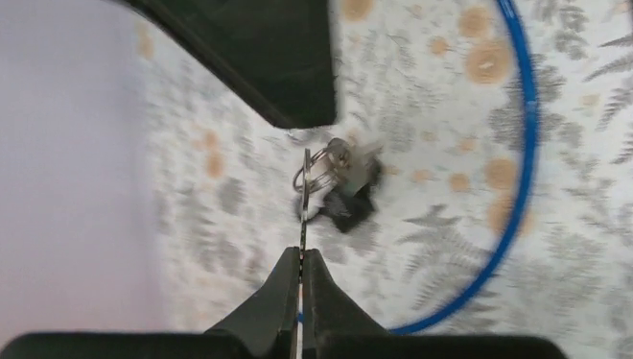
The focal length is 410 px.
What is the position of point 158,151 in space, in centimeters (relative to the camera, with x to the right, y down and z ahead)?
(-28.2, -5.0, 73.5)

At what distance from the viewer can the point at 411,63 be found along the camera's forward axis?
442 millimetres

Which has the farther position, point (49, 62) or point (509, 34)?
point (49, 62)

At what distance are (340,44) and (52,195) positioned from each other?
0.50 meters

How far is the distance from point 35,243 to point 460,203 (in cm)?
60.4

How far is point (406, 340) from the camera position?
1.29 inches

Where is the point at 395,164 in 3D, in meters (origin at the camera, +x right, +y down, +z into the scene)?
(0.086, -0.016, 0.454)

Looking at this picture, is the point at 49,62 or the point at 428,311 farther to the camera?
the point at 49,62

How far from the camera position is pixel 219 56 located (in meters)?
0.09

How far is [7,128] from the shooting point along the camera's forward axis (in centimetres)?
60.5

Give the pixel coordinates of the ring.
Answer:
(313, 173)

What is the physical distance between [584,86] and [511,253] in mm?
155

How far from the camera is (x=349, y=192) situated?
460 millimetres

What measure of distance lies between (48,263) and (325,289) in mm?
665

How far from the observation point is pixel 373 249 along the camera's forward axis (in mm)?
470

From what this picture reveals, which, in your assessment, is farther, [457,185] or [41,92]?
[41,92]

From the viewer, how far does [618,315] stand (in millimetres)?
332

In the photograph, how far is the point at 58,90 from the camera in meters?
0.67
